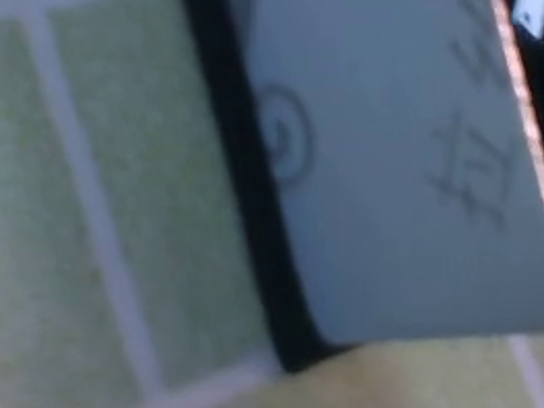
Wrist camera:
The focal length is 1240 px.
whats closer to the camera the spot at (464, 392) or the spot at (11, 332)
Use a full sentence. In the comparison between the spot at (464, 392) and the spot at (11, 332), the closer to the camera is the spot at (11, 332).
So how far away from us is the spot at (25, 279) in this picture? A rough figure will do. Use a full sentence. From where the picture was taken, the spot at (25, 279) is about 12 cm away.
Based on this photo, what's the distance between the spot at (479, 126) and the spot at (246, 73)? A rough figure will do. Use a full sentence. The direct distance between the spot at (479, 126) and the spot at (246, 73) works out to 3 cm.
